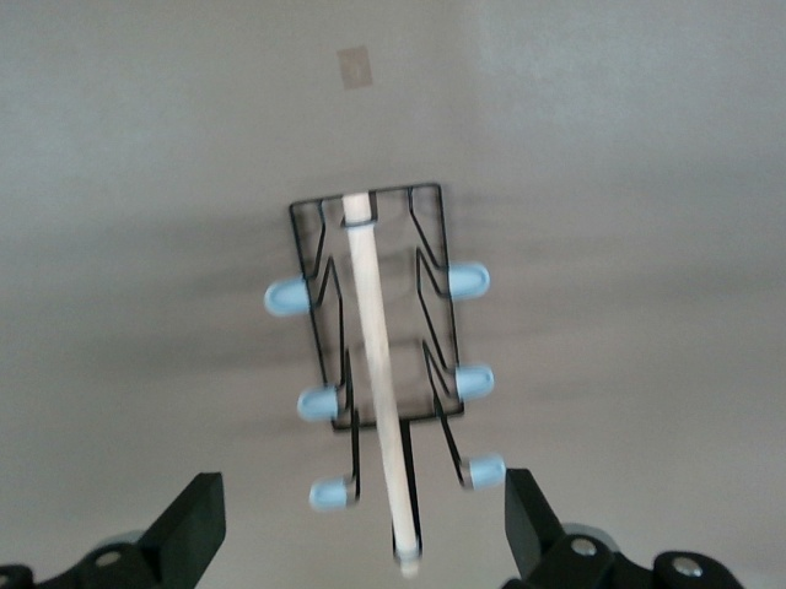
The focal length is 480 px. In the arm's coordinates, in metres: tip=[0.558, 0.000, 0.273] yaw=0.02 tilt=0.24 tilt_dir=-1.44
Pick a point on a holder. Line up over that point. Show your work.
Holder: at (375, 319)
Going straight down, the gripper lands at: (372, 346)
Gap right in the image ≈ 0.001 m
Gap up in the image ≈ 0.016 m
Image right, in the arm's axes = (cos(yaw), sin(yaw)) = (cos(0.02), sin(0.02)) = (1.000, 0.020)
Image up, in the arm's axes = (-sin(yaw), cos(yaw)) = (-0.020, 1.000)
Move = gap right * image right + gap up * image up = 0.001 * (1.000, 0.020) + 0.016 * (-0.020, 1.000) = (0.001, 0.016) m
New position = tip + move = (0.558, 0.000) + (0.001, 0.016) = (0.559, 0.016) m
Distance to move = sqrt(0.001^2 + 0.016^2) = 0.016 m
Lined up before the move (within 0.02 m)? 0.016 < 0.02, so yes
